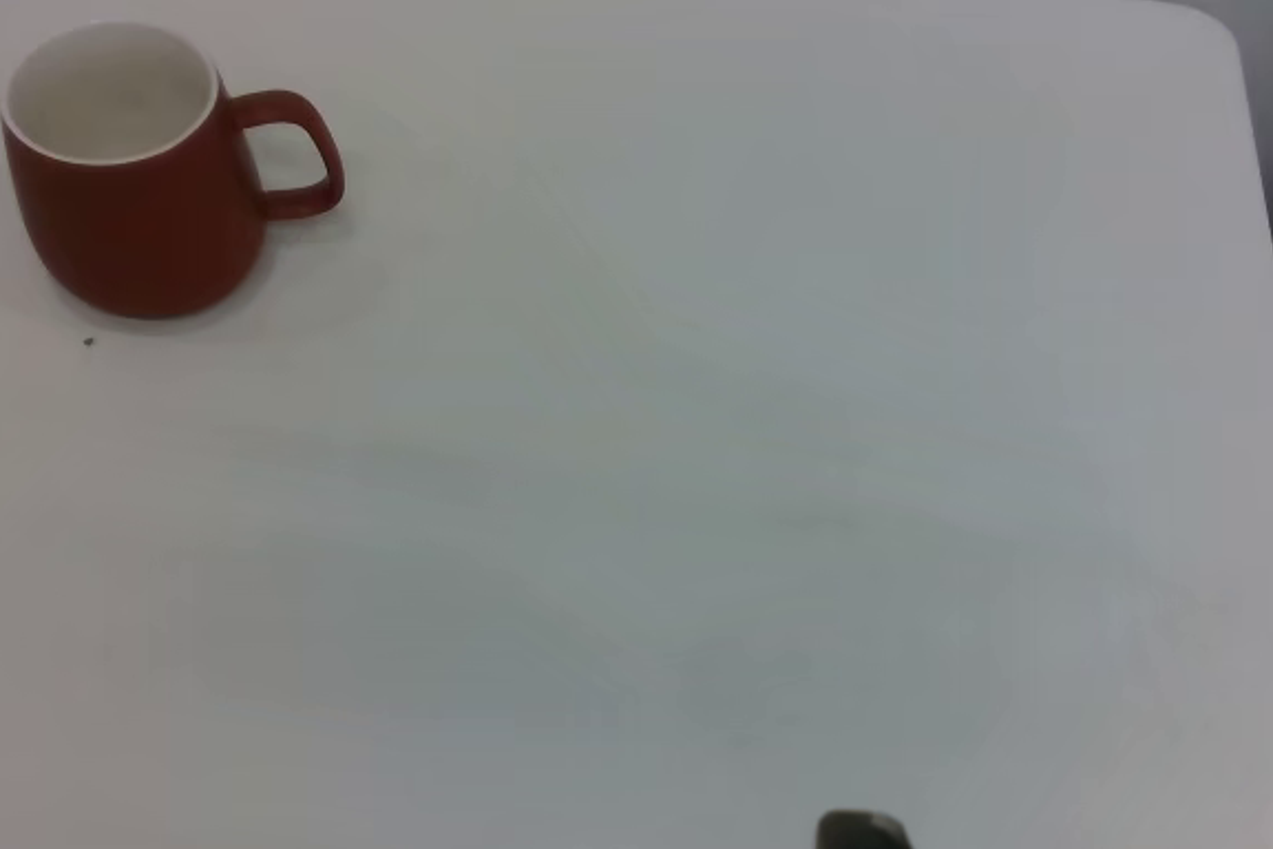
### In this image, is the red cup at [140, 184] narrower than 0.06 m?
No

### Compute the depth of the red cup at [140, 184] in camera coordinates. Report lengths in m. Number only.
0.500

